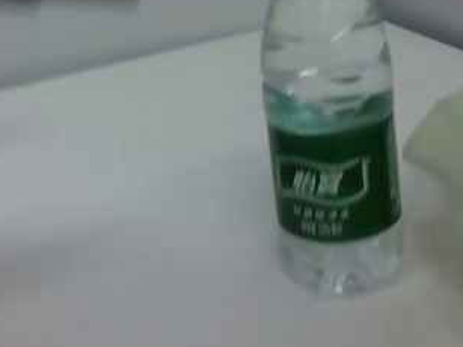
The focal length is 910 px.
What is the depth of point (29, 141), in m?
0.660
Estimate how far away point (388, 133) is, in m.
0.409
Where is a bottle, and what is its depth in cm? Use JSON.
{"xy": [335, 95], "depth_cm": 39.4}
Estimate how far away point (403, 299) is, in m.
0.414
